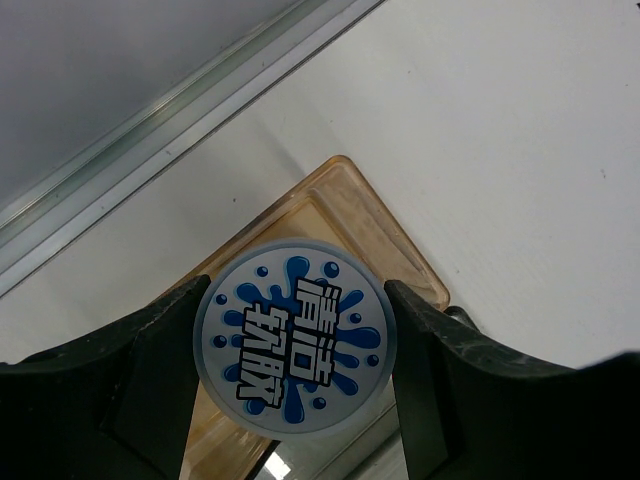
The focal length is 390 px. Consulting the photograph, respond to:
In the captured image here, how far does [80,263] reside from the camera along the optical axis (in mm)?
201

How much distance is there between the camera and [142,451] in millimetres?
69

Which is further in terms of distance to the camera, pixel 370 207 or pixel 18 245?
pixel 18 245

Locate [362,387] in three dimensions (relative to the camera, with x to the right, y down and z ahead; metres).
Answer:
(0.014, 0.039, 0.107)

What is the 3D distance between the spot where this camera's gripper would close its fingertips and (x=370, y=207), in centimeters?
4.3

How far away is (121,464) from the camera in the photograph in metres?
0.063

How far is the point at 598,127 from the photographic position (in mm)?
256

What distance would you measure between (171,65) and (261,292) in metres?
0.168

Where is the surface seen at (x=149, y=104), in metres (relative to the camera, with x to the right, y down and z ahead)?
(-0.097, -0.083, 0.232)

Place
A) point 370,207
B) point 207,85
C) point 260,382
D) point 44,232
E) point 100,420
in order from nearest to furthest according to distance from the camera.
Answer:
point 100,420
point 260,382
point 370,207
point 44,232
point 207,85

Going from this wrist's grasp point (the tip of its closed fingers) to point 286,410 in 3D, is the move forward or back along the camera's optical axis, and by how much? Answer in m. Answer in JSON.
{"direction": "back", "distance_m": 0.043}

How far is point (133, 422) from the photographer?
0.198 ft

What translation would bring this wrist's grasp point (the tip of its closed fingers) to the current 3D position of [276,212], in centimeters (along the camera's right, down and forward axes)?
(-0.9, -2.9, 0.6)

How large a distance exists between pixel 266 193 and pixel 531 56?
19.0 cm

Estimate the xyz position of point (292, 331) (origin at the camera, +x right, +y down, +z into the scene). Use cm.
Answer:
(-0.6, 2.5, 11.1)

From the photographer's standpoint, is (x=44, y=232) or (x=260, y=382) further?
(x=44, y=232)

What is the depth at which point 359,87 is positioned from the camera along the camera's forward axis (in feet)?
0.741

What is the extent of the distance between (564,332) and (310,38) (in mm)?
246

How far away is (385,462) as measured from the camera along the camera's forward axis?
81 mm

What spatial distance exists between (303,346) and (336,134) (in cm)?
14.7

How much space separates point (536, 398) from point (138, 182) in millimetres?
222

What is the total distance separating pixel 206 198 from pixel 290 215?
0.249ft

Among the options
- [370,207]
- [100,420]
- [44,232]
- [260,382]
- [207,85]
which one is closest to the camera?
[100,420]

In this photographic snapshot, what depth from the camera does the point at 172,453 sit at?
7.6cm

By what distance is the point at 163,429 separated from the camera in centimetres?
7.1

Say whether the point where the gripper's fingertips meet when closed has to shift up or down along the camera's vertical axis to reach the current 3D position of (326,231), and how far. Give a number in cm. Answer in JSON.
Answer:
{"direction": "up", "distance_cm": 2.2}

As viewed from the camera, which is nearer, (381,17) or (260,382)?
(260,382)
